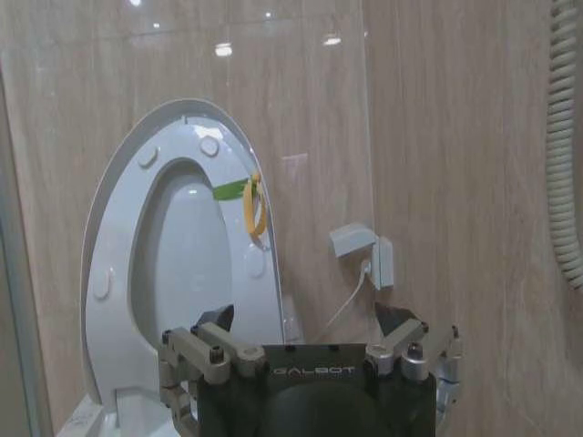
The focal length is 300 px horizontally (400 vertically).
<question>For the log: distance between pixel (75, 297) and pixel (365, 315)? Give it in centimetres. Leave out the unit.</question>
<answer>90.2</answer>
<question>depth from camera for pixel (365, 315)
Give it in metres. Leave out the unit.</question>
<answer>0.937</answer>
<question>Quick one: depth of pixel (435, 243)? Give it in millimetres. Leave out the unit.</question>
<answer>565</answer>
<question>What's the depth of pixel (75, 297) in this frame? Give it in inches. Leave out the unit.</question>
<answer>35.4</answer>
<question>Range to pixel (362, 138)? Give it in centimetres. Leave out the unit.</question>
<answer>91.8</answer>
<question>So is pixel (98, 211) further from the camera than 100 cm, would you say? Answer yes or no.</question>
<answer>No.</answer>
